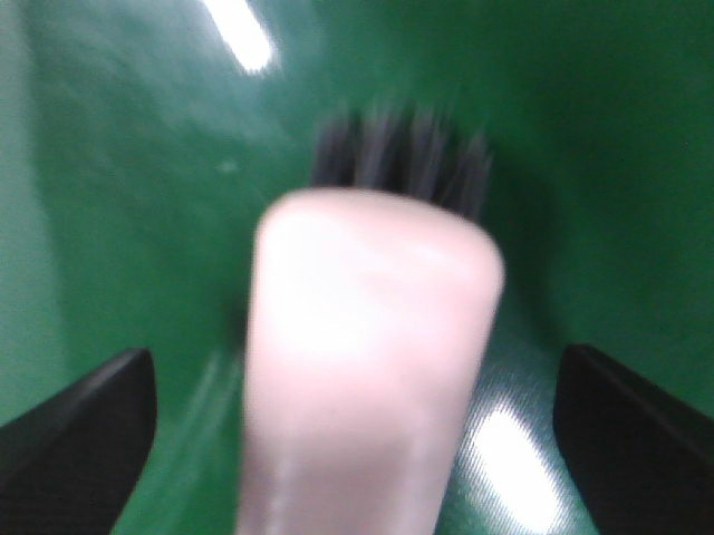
**Question:** Work out how far the point at <396, 52> is from the camera's viewpoint. Reply in plain English.
**Answer:** I'd say 4.9 in.

**Question:** How far is the point at <550, 68> from me, looking through this camera? Reply in plain English.
**Answer:** That's 4.9 in.

**Question:** From this vantage point, how far off is the point at <118, 308>? Reply in plain English.
**Answer:** It's 6.2 in away.

**Question:** Camera-wise, the point at <213, 383> or the point at <387, 44>, which is closer? Reply in plain English.
**Answer:** The point at <387, 44> is closer to the camera.

